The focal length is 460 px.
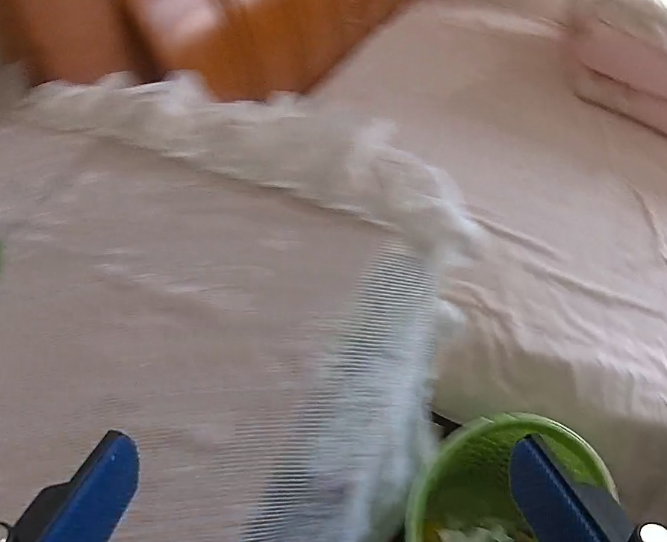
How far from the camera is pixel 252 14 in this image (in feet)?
2.318

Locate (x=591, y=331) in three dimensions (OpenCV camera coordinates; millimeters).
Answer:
(385, 82, 605)

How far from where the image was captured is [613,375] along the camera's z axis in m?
0.554

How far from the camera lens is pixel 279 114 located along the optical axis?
0.357 m

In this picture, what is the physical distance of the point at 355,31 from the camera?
1.074m

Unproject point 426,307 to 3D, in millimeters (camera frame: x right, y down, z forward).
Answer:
(63, 24, 310)

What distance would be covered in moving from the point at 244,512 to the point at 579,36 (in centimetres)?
125.4

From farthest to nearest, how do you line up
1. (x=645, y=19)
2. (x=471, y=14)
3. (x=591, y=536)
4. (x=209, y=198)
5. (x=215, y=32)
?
(x=471, y=14), (x=645, y=19), (x=215, y=32), (x=209, y=198), (x=591, y=536)

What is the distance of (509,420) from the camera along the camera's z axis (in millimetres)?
502

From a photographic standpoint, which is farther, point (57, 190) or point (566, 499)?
point (57, 190)

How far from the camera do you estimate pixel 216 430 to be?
22.2cm

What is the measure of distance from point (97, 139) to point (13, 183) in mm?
94

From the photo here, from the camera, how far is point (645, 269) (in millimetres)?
689

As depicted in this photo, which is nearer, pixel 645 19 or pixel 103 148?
pixel 103 148

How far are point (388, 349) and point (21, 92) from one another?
21.49 inches

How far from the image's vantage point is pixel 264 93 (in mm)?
803

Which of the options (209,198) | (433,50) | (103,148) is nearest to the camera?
(209,198)

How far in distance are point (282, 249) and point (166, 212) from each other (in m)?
0.097

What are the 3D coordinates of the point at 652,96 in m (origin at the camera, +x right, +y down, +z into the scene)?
(0.811, -0.469, 0.910)

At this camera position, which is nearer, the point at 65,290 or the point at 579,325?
the point at 65,290

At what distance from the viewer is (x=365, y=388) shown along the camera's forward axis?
25.2 centimetres

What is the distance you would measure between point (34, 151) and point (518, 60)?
1195 mm

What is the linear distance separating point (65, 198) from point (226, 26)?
467 millimetres
